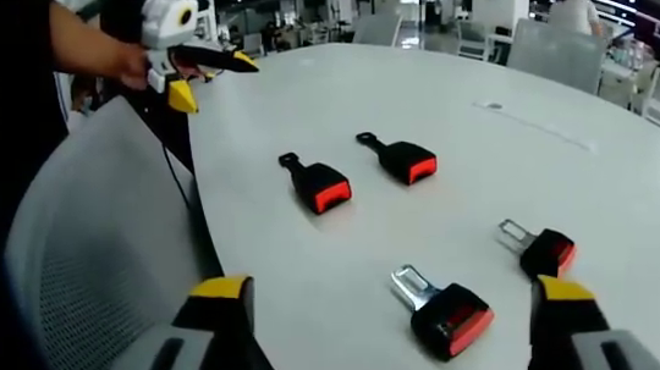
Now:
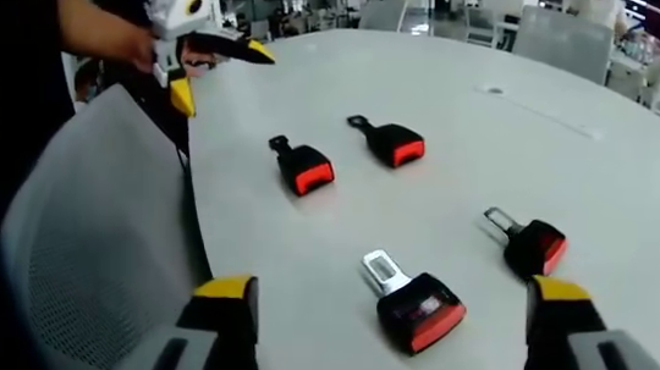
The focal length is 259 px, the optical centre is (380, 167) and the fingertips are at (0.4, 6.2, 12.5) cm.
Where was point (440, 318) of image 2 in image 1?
[472, 324]
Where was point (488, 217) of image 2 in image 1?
[502, 229]
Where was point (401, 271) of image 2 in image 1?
[429, 284]
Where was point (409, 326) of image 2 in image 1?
[446, 333]
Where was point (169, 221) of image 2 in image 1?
[177, 234]
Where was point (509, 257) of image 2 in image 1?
[524, 264]
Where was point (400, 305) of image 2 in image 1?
[435, 315]
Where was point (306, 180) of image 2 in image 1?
[324, 198]
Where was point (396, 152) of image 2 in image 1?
[411, 169]
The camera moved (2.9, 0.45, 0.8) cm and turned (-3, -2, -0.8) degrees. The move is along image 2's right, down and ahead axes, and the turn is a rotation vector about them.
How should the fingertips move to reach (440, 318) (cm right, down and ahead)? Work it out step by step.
Same point in image 1: (472, 324)
Lens distortion: too large to triangulate
Depth ≈ 14.3 cm
Right of the camera ≈ 3.9 cm
Down from the camera ≈ 9.7 cm
From the fingertips = (right, down, depth) - fingertips = (3.9, 9.7, 14.3) - (0.4, 6.2, 12.5) = (3.5, 3.5, 1.8) cm
Between the fingers? no
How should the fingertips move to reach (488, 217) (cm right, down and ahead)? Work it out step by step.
Same point in image 1: (502, 229)
Lens distortion: too large to triangulate
Depth ≈ 23.2 cm
Right of the camera ≈ 10.5 cm
Down from the camera ≈ 4.9 cm
From the fingertips = (right, down, depth) - fingertips = (10.5, 4.9, 23.2) - (0.4, 6.2, 12.5) = (10.1, -1.3, 10.7) cm
Between the fingers? no
